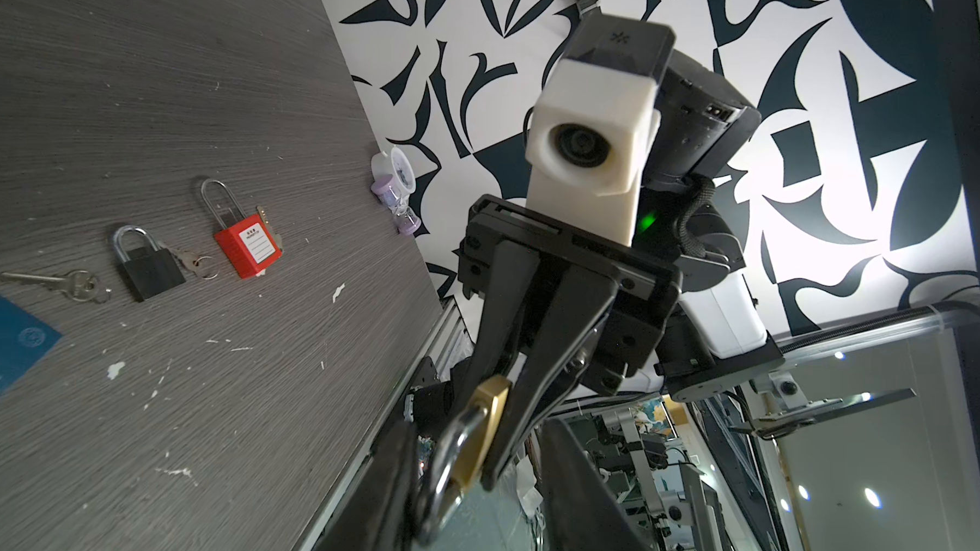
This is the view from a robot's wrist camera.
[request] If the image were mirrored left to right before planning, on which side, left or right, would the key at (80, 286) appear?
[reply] Right
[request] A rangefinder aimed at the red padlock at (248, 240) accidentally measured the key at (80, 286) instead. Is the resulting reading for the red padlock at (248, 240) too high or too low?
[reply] Too low
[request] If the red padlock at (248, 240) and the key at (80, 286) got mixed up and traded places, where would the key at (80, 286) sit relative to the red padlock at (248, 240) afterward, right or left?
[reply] Right
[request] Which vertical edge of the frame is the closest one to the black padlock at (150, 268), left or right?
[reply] Left
